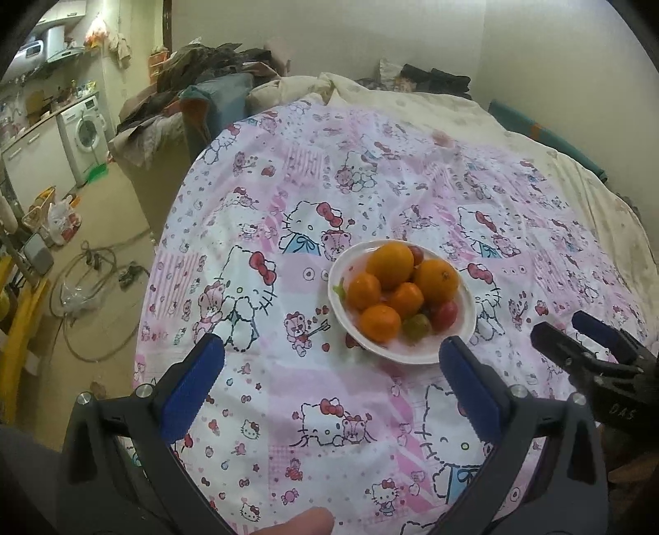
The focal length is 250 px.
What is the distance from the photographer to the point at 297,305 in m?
0.291

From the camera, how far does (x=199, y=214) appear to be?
0.376 m

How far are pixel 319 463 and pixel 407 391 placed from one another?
0.119 m

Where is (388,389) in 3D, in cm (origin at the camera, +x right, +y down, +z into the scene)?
(5.9, 13.1, 23.6)

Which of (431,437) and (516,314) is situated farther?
(516,314)

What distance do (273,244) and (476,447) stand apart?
0.358m

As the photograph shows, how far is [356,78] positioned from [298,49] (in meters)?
0.408

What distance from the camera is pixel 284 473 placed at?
0.162m

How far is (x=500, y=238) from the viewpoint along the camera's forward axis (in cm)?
41.6

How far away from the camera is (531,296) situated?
328 mm

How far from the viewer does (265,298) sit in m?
0.277

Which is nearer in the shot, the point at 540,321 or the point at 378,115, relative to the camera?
the point at 540,321

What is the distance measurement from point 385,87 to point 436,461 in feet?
5.455

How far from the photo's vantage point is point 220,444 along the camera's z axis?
0.165 m

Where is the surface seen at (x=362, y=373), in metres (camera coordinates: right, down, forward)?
(0.033, 0.115, 0.248)

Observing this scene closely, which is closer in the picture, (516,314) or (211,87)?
(516,314)

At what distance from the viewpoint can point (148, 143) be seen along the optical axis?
1.748ft
